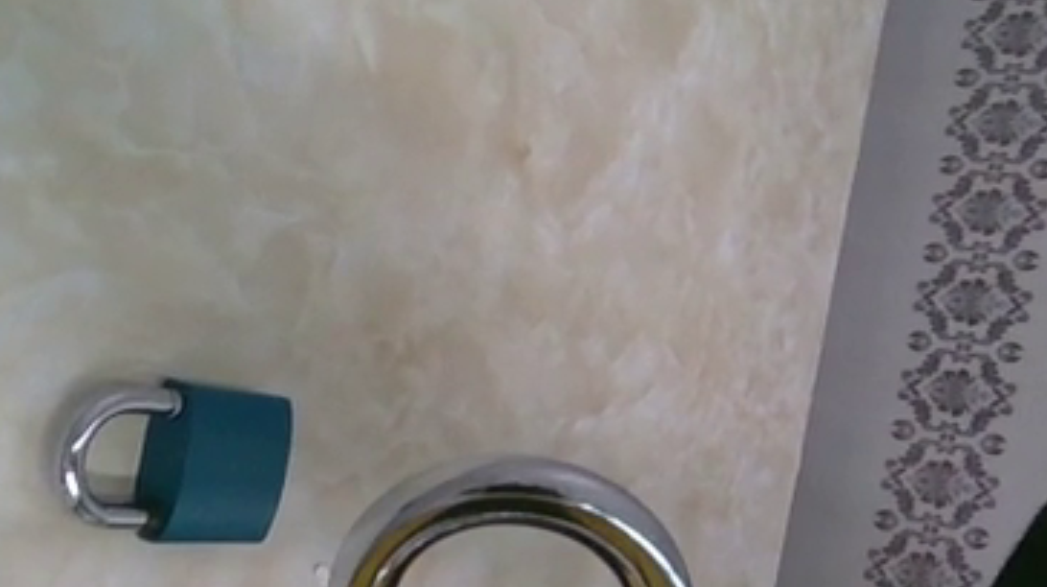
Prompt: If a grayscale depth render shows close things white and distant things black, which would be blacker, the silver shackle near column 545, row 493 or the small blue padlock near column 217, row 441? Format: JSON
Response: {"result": "the small blue padlock"}

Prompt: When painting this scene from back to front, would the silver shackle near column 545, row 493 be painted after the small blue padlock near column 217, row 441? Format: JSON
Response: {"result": "yes"}

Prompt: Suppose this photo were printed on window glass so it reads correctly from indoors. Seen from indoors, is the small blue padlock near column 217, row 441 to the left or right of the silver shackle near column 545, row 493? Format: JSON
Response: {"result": "left"}

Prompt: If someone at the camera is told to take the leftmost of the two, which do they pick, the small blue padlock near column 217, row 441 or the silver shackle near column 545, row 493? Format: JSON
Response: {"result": "the small blue padlock"}

